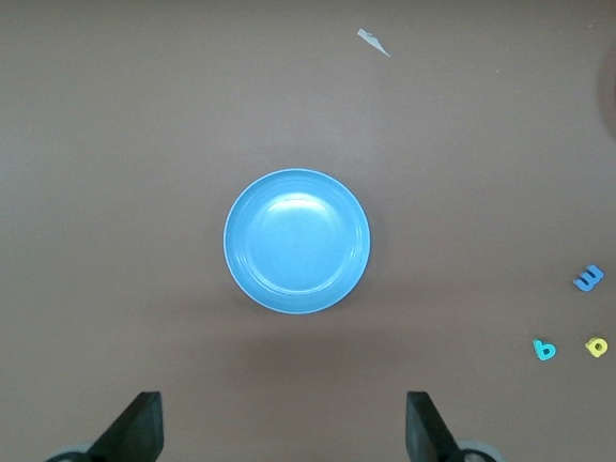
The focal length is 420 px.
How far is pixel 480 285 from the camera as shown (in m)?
0.586

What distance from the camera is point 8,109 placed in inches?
22.41

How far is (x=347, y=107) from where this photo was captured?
0.569m

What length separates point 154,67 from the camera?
1.855 feet

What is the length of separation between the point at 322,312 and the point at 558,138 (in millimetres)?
410

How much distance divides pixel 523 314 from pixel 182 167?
0.528m

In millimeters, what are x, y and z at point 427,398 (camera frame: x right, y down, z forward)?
(42, 59, 144)

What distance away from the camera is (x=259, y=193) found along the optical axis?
56.2 centimetres

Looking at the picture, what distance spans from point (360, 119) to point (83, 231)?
0.416 meters

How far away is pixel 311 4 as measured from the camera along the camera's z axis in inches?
22.04

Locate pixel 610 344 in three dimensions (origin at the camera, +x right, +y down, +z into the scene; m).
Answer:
(0.443, 0.167, 0.593)

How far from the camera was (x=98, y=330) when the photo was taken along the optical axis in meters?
0.590

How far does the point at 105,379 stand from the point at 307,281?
32.9 cm

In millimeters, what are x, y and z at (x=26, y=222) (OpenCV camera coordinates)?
(-395, -11, 580)

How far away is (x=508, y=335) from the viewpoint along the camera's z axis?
591mm

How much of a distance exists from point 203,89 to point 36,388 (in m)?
0.494

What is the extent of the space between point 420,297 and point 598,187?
29.3 cm

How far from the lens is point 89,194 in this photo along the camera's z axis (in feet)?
1.895
